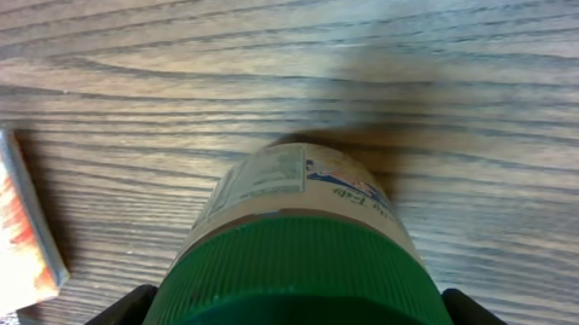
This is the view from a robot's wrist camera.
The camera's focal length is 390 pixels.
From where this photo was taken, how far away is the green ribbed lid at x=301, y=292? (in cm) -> 6.0 cm
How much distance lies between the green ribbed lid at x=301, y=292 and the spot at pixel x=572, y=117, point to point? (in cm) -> 11.7 cm
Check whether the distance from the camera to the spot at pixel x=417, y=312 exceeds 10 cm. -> No
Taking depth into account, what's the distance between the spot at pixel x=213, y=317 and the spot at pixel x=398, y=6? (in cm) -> 11.5 cm
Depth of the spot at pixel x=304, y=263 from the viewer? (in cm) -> 6.6 cm
